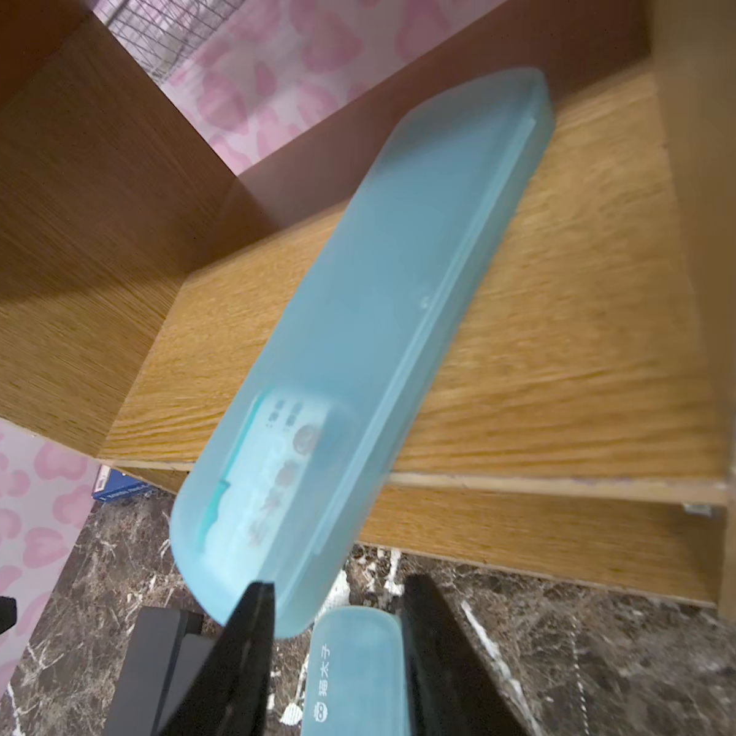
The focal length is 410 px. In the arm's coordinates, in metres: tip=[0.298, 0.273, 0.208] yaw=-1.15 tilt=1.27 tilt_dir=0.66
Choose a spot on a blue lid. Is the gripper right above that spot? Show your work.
Blue lid: pixel (279, 492)
Where the gripper would land: (559, 696)
Gap right in the image: about -0.022 m
Gap up in the image: about 0.033 m
Image right, in the arm's axes = (cos(yaw), sin(yaw)) = (cos(-1.15), sin(-1.15)) = (0.408, -0.913)
Image up, in the arm's axes = (-sin(yaw), cos(yaw)) = (0.913, 0.408)
Move = gap right * image right + gap up * image up = -0.022 * (0.408, -0.913) + 0.033 * (0.913, 0.408) = (0.021, 0.034) m
New position = tip + move = (0.298, 0.273) + (0.021, 0.034) = (0.319, 0.307) m
Distance to move = sqrt(0.021^2 + 0.034^2) = 0.040 m
Lined up (within 0.02 m)? 0.040 >= 0.02, so no
